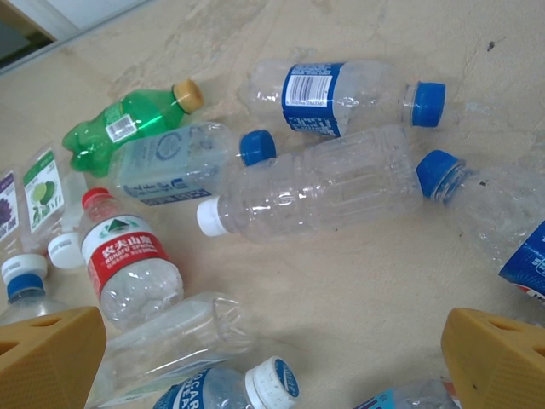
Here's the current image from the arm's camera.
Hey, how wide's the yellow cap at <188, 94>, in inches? The yellow cap at <188, 94>: about 1.0 in.
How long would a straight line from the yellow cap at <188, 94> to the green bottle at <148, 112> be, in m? Around 0.044 m, point to point.
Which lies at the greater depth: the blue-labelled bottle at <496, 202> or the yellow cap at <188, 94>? The yellow cap is further away.
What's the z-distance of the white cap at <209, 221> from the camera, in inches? Around 10.3 in.
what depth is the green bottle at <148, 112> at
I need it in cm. That's 33.1 cm.
